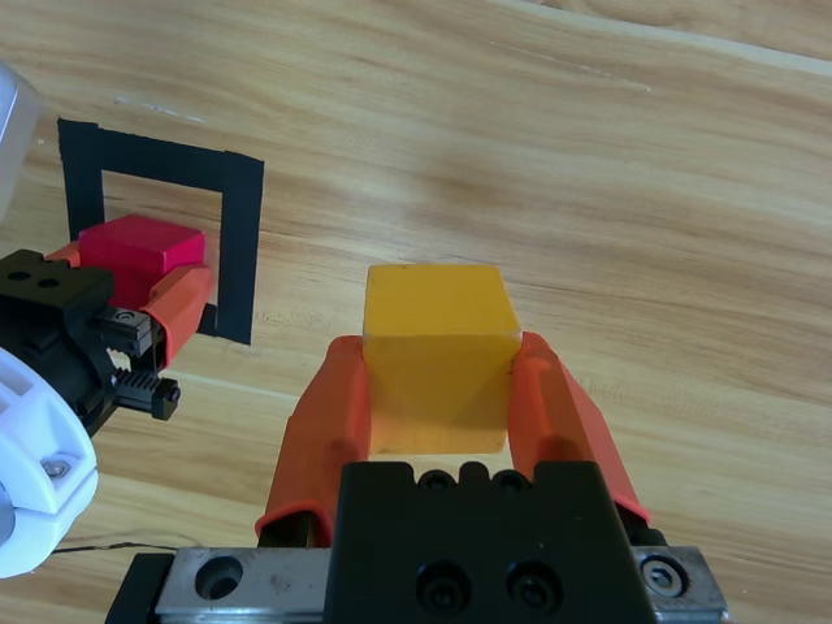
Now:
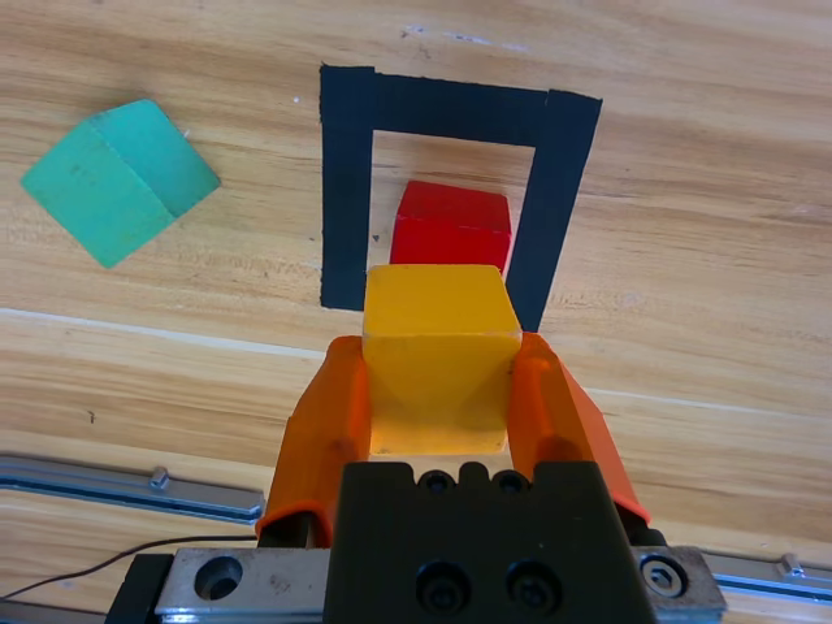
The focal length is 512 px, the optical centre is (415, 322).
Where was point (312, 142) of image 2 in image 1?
[56, 175]
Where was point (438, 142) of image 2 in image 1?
[150, 183]
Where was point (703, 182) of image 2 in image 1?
[350, 228]
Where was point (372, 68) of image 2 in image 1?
[96, 124]
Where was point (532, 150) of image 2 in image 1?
[220, 194]
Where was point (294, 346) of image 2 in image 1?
hidden
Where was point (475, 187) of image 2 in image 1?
[182, 220]
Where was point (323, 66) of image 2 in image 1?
[59, 119]
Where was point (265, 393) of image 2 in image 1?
hidden
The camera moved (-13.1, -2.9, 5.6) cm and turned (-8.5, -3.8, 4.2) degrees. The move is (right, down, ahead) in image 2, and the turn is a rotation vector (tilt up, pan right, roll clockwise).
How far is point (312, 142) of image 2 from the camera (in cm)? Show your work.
Match in image 1: (56, 175)
Lens distortion: small
Corrected for the turn = (56, 175) rotated by (8.5, 3.8, -4.2) degrees = (76, 124)
Shift in x = 76 - 312 = -236 px
Pixels from centre = 76 - 415 = -339 px
Depth = (focal length × move right - pixels from centre × move ahead) / shift = (512 × (-13.1) - (-339) × 5.6) / (-236) = (-6707.2 - (-1898.4)) / (-236) = -4808.8 / (-236) = 20.4 cm
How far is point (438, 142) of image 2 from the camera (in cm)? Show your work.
Match in image 1: (150, 183)
Lens distortion: small
Corrected for the turn = (150, 183) rotated by (8.5, 3.8, -4.2) degrees = (168, 123)
Shift in x = 168 - 438 = -270 px
Pixels from centre = 168 - 415 = -247 px
Depth = (focal length × move right - pixels from centre × move ahead) / shift = (512 × (-13.1) - (-247) × 5.6) / (-270) = (-6707.2 - (-1383.2)) / (-270) = -5324 / (-270) = 19.7 cm
